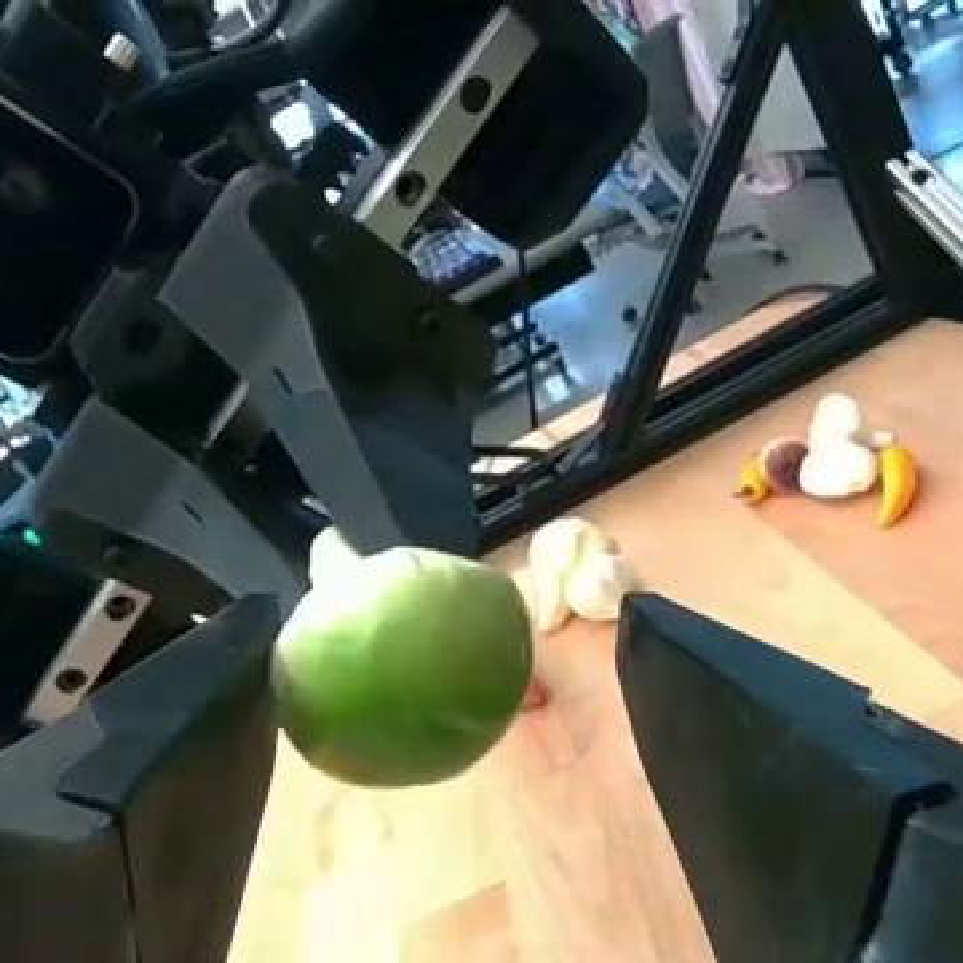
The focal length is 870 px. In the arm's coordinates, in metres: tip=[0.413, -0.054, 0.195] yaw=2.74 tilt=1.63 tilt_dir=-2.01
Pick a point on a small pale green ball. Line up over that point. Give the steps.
Small pale green ball: at (405, 667)
Spot straight below the gripper: (464, 640)
Error right in the image ≈ -0.004 m
Error up in the image ≈ -0.019 m
Image right, in the arm's axes = (cos(yaw), sin(yaw)) = (cos(2.74), sin(2.74)) = (-0.920, 0.391)
Image up, in the arm's axes = (-sin(yaw), cos(yaw)) = (-0.391, -0.920)
Move = error right × image right + error up × image up = -0.004 × (-0.920, 0.391) + (-0.019) × (-0.391, -0.920) = (0.011, 0.016) m
New position = tip + move = (0.413, -0.054) + (0.011, 0.016) = (0.424, -0.038) m
Length of the move = √(0.011² + 0.016²) = 0.019 m
Lined up to begin with (within 0.02 m)? 0.019 < 0.02, so yes
